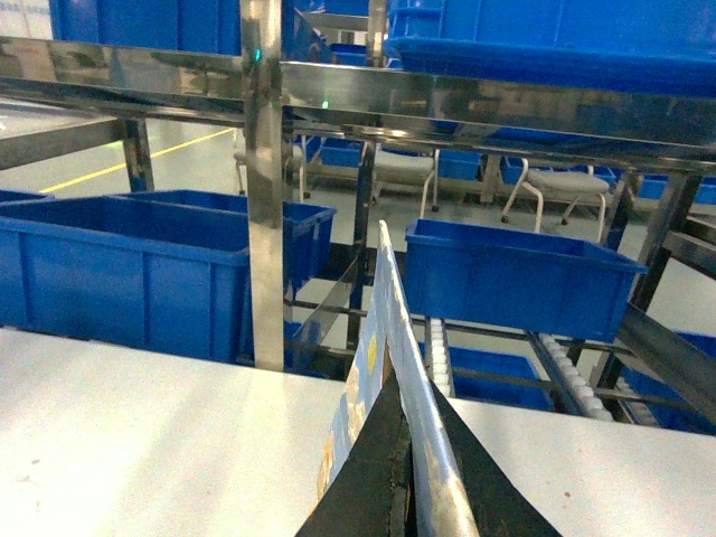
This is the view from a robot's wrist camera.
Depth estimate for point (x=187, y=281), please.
61.5cm
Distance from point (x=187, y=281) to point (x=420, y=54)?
41.9cm
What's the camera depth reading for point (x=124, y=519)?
37.8cm
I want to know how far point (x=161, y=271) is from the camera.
61.7cm
